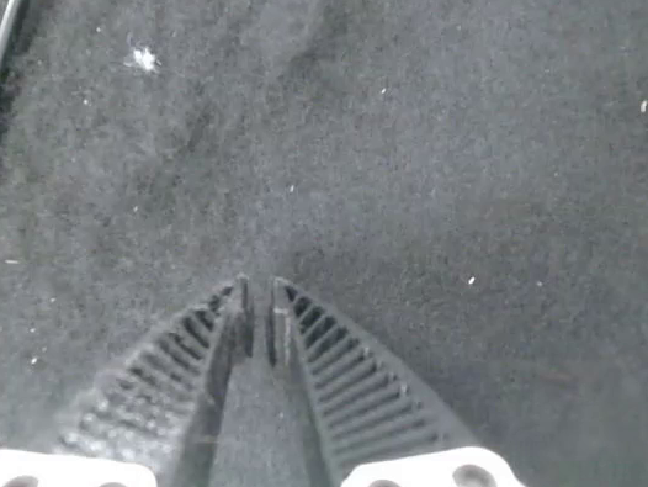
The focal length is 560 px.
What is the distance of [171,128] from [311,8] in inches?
1.76

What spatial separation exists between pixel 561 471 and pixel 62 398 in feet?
0.39

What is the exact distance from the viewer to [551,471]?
0.14 metres

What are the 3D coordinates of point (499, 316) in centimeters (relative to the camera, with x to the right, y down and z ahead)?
(4.1, 1.7, 13.5)

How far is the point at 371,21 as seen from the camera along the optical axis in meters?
0.13

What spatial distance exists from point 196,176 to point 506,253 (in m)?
0.08

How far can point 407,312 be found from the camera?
0.441ft

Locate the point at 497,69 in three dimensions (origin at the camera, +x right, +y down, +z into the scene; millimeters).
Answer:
(41, -41, 134)

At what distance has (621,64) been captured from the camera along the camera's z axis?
13.3 centimetres

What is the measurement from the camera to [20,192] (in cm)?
13.6

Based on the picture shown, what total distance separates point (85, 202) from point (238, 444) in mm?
69

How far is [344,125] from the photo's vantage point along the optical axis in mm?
136

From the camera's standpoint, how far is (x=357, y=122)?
0.440 ft

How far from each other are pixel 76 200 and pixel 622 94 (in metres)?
0.13

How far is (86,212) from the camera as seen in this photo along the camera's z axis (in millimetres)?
135

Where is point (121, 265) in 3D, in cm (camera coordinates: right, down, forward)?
(-5.0, 0.5, 13.5)

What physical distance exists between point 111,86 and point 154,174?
0.080 ft

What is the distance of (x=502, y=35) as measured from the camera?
0.13 metres
